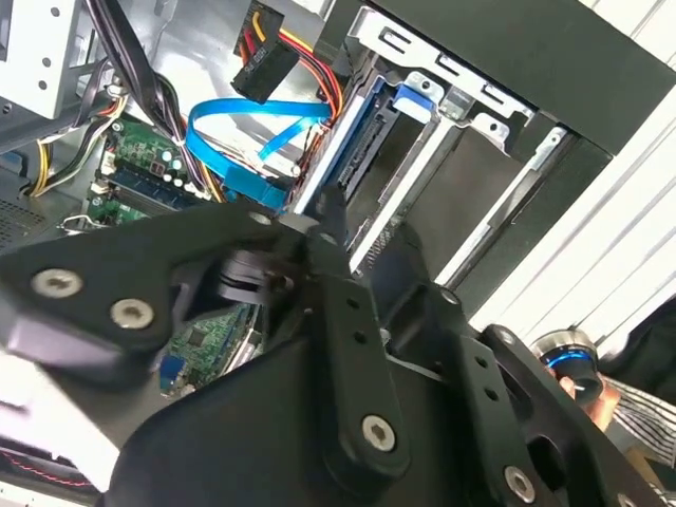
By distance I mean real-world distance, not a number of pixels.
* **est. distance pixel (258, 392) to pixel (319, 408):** 10 mm.
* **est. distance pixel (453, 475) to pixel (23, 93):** 212 mm.
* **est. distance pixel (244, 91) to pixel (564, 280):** 379 mm.
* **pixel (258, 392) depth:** 68 mm.
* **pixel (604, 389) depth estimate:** 436 mm.
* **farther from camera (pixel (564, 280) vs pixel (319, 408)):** Pixel (564, 280).
